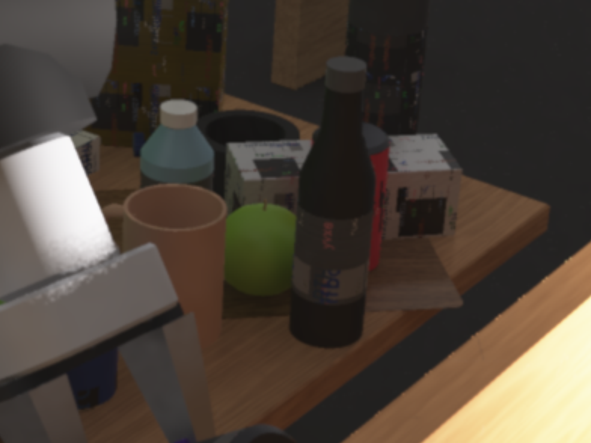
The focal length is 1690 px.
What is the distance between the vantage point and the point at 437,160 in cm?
150.2

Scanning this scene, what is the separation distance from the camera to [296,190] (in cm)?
146.1

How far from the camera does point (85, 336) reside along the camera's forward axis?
25.58 inches

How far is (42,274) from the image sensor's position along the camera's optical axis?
658 mm

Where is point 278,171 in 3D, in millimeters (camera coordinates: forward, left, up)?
(1464, 15, 44)

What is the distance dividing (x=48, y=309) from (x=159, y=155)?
2.487 feet

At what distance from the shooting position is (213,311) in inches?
52.01

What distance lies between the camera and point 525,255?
285.0cm

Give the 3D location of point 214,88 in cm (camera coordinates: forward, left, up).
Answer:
(161.3, 7.7, 12.8)

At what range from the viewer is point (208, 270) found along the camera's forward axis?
129.7cm

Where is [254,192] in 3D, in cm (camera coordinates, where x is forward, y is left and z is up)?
(145.2, 3.6, 2.5)

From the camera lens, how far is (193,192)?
1336 millimetres

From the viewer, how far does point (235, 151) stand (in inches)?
58.82
